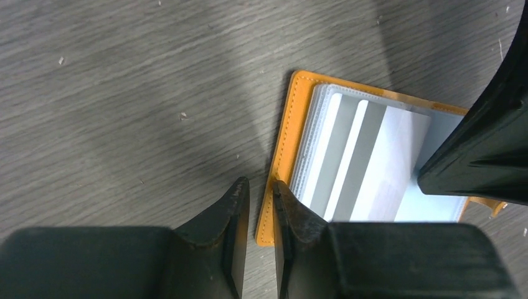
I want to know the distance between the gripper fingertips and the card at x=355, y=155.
5.6 centimeters
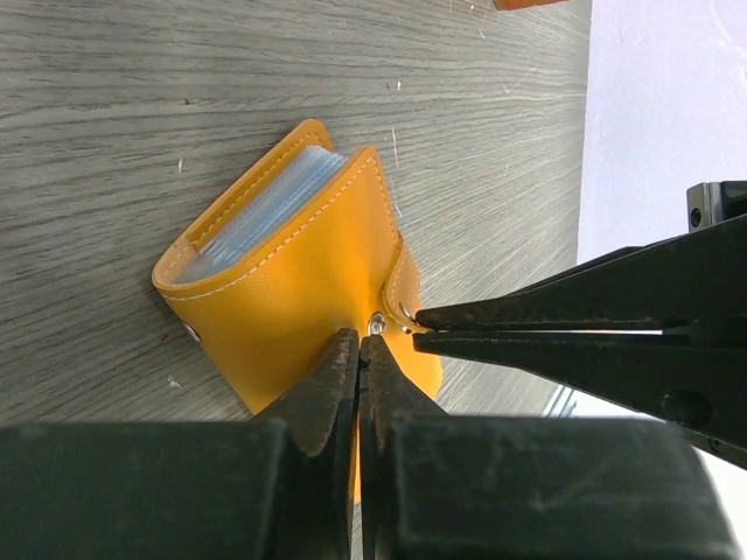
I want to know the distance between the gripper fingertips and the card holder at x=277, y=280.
4.0 centimeters
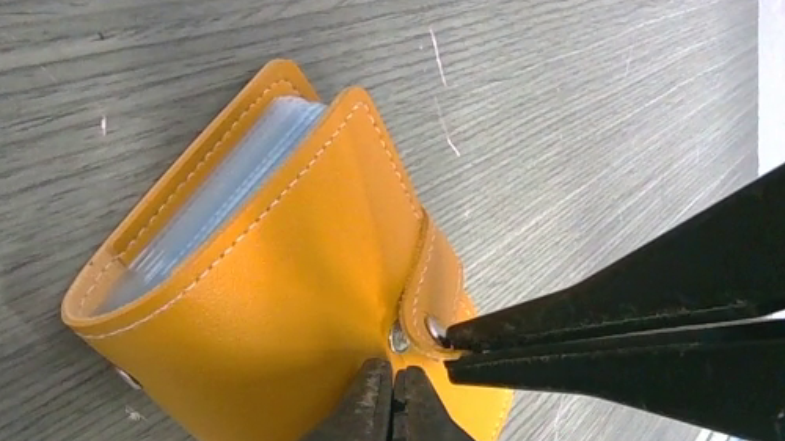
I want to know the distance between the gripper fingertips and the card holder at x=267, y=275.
4.2 centimeters
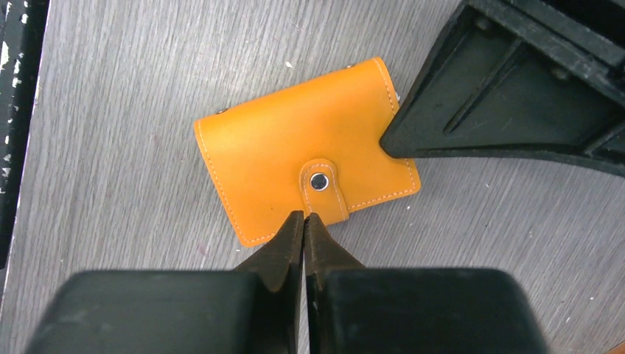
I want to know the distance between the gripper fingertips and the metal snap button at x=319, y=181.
2.5 centimeters
